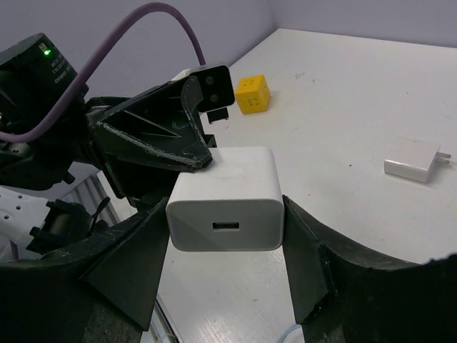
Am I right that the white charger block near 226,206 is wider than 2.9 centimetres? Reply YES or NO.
YES.
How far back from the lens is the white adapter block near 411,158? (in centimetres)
38.9 centimetres.
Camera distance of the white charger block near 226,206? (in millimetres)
124 millimetres.
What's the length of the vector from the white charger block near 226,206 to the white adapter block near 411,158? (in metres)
0.367 metres.
